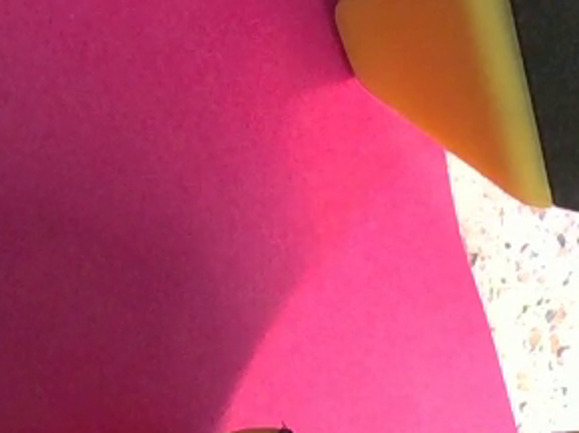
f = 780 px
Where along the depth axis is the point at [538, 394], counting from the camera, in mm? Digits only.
158

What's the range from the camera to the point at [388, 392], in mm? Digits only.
135

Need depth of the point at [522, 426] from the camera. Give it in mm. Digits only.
156

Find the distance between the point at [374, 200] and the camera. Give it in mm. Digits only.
128

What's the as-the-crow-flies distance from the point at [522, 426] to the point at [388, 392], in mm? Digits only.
40

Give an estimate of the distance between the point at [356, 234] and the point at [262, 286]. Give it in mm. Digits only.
18

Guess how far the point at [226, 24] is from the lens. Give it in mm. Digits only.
109

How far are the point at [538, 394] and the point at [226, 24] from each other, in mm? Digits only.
100

